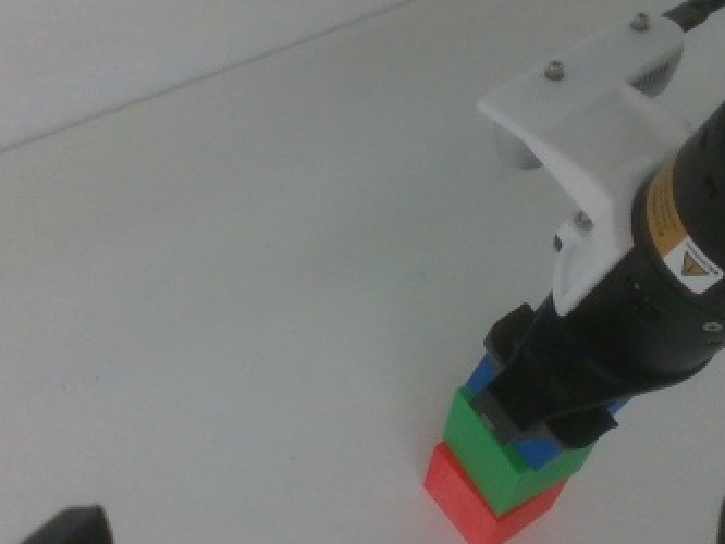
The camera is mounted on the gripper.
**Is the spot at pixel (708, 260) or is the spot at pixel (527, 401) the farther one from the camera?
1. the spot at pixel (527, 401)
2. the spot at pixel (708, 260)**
1

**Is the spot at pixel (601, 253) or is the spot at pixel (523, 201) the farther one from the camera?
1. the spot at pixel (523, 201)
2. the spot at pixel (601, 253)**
1

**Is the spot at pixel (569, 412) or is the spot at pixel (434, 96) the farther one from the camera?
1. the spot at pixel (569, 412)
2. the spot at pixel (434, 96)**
2

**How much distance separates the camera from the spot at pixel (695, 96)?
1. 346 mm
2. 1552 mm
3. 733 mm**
3

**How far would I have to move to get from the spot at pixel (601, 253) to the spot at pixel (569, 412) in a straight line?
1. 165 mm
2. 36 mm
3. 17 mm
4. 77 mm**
4

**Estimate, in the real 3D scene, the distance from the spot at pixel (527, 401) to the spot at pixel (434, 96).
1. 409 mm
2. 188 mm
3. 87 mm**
1

